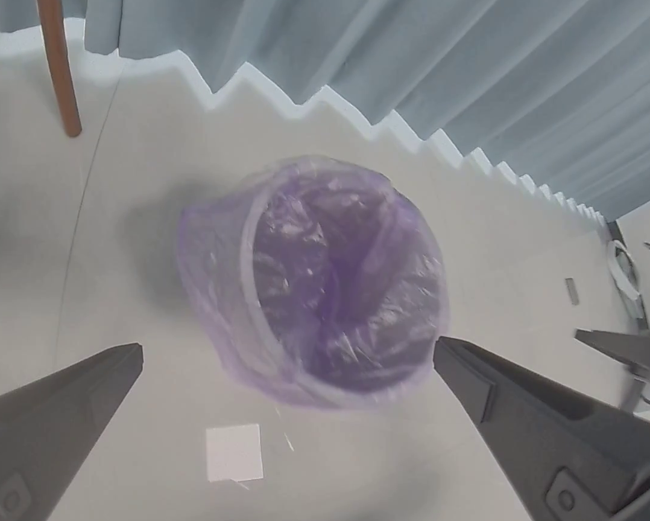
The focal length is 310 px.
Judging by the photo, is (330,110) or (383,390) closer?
(383,390)

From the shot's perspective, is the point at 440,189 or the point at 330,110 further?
the point at 440,189

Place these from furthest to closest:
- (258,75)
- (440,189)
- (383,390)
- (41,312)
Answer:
(440,189), (258,75), (41,312), (383,390)

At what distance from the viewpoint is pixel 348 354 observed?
271mm

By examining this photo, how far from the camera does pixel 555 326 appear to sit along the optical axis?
0.997m

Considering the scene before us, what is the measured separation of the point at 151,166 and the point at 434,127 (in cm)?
70.6

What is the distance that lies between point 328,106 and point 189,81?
0.349m

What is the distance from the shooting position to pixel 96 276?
1.189 feet

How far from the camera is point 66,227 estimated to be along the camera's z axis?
350 millimetres

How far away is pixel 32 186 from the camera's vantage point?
1.078 ft

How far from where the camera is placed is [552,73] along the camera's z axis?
632 mm

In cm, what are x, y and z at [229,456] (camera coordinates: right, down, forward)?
(-12.1, 27.4, 39.6)

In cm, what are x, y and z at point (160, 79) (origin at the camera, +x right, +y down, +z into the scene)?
(-31.9, -34.5, 48.8)

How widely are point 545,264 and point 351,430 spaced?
1019mm

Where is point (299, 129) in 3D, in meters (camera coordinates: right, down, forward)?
(-0.052, -0.284, 0.641)

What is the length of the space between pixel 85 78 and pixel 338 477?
2.665 feet

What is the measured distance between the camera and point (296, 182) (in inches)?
11.55

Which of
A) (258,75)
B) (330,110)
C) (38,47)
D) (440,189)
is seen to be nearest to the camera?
(38,47)

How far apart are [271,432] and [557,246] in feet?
4.504

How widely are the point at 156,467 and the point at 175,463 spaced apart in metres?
0.025

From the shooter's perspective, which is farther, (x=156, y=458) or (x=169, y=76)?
(x=169, y=76)

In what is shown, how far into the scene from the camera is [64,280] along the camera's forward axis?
0.335 metres

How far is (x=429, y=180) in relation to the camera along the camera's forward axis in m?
0.837
